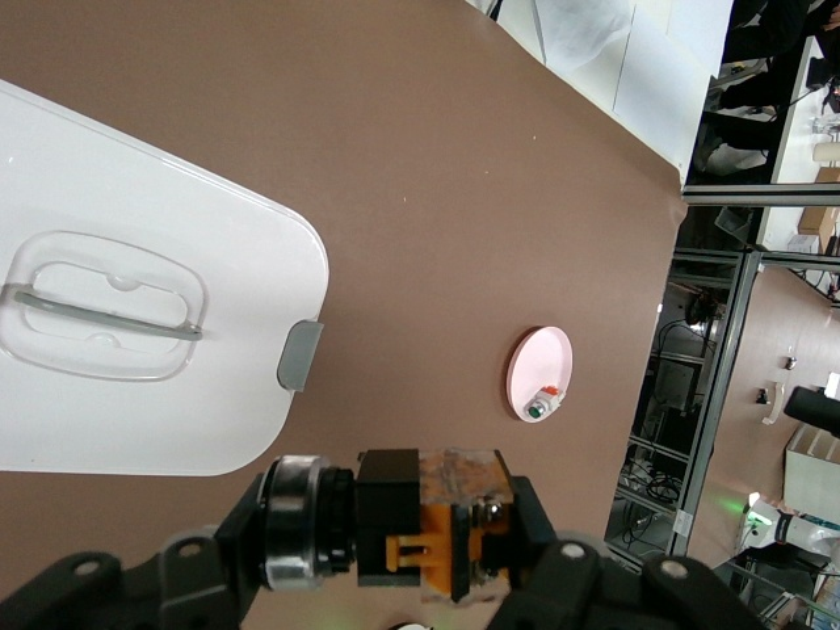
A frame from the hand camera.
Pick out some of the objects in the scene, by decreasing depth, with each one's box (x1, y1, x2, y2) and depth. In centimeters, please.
- white paper sheet: [613, 7, 709, 173]; 106.3 cm
- pink plate: [507, 327, 572, 423]; 94.1 cm
- white plastic storage box: [0, 81, 328, 475]; 37.6 cm

